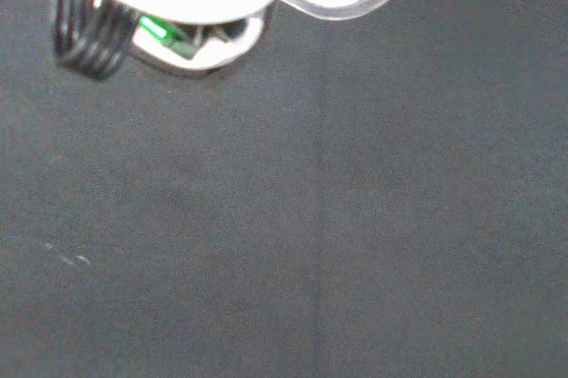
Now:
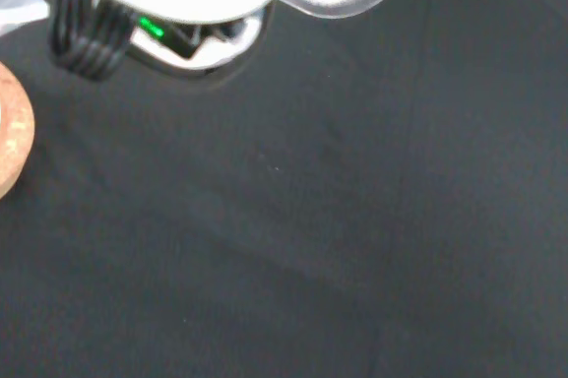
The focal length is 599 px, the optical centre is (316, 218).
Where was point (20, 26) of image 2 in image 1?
out of view
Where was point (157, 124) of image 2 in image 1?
out of view
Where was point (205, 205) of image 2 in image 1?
out of view
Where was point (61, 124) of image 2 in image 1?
out of view
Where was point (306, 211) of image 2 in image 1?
[150, 314]
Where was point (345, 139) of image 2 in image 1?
[210, 181]
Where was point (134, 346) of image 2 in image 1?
out of view
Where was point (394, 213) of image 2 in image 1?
[317, 266]
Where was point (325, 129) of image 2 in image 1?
[172, 177]
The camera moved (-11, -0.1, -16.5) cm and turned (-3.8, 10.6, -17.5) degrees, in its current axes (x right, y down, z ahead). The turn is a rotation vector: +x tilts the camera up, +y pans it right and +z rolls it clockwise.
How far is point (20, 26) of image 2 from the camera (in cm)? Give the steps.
Match in image 1: out of view, so can't triangulate
Estimated depth ~ 32.5 cm
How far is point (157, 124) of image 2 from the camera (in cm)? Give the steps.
Match in image 1: out of view, so can't triangulate
Estimated depth ~ 35.3 cm
